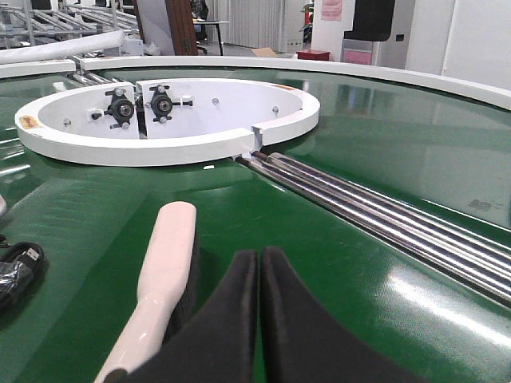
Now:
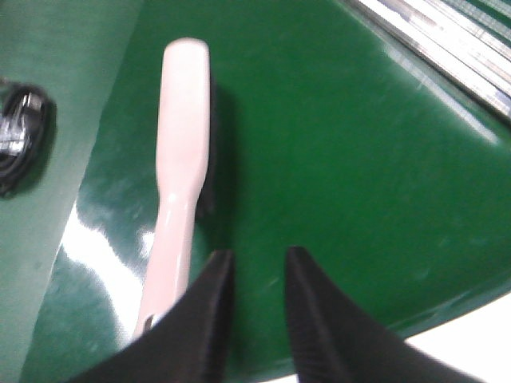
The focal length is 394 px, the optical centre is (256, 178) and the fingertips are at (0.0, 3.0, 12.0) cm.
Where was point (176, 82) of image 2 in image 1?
[167, 224]
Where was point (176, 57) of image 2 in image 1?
[168, 210]
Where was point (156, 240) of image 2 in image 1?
[128, 323]
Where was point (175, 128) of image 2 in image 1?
[160, 252]
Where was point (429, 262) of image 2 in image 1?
out of view
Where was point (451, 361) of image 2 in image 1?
out of view
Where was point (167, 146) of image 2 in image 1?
[151, 264]
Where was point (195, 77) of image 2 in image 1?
[183, 222]
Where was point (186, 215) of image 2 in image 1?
[162, 308]
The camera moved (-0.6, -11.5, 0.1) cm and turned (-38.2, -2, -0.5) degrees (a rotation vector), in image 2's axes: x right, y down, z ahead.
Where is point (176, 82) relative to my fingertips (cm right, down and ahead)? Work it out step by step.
Match in image 1: (167, 224)
Lens distortion: small
Corrected for the turn = (167, 224) rotated by (38.2, 2, 0.5) degrees = (169, -64)
Parallax in y = -64 − 82 = -146 px
Pixels from centre = -64 − 178 = -242 px
Depth = (focal length × move down − pixels from centre × move ahead) ÷ parallax = (394 × (-11.5) − (-242) × 0.1) ÷ (-146) = (-4531 − (-24.2)) ÷ (-146) = -4506.8 ÷ (-146) = 30.9 cm
Right of the camera = (x − centre x) × depth ÷ focal length = (176 − 256) × 30.9 ÷ 394 = -6.3 cm
Down from the camera = (y − centre y) × depth ÷ focal length = (82 − 178) × 30.9 ÷ 394 = -7.5 cm
From the fingertips = (right, down, depth) − fingertips = (-6.3, -7.5, 30.9) − (0.0, 3.0, 12.0) = (-6.3, -10.5, 18.9) cm
Between the fingers? no
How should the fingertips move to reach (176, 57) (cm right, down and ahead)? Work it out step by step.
Match in image 1: (168, 210)
Lens distortion: small
Corrected for the turn = (168, 210) rotated by (38.2, 2, 0.5) degrees = (168, -83)
Parallax in y = -83 − 57 = -140 px
Pixels from centre = -83 − 178 = -261 px
Depth = (focal length × move down − pixels from centre × move ahead) ÷ parallax = (394 × (-11.5) − (-261) × 0.1) ÷ (-140) = (-4531 − (-26.1)) ÷ (-140) = -4504.9 ÷ (-140) = 32.2 cm
Right of the camera = (x − centre x) × depth ÷ focal length = (176 − 256) × 32.2 ÷ 394 = -6.5 cm
Down from the camera = (y − centre y) × depth ÷ focal length = (57 − 178) × 32.2 ÷ 394 = -9.9 cm
From the fingertips = (right, down, depth) − fingertips = (-6.5, -9.9, 32.2) − (0.0, 3.0, 12.0) = (-6.5, -12.9, 20.2) cm
Between the fingers? no
